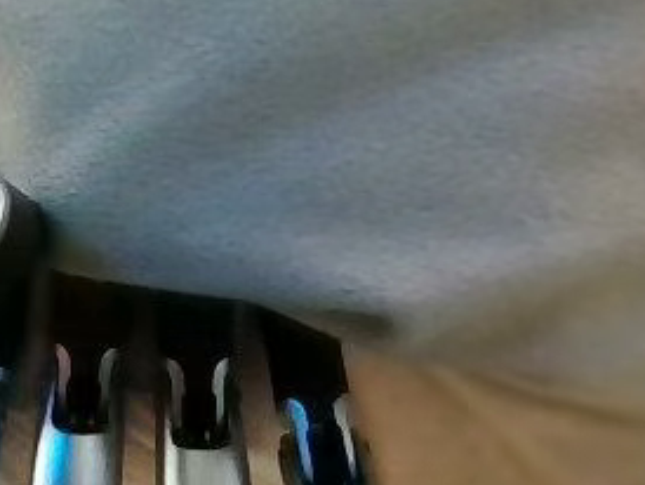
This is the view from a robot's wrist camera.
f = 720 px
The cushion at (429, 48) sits 8.7 centimeters from the camera.
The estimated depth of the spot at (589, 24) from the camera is 9.0 centimeters.
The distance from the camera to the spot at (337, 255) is 8.8 centimeters.
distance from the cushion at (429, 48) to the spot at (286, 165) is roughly 1.9 centimeters
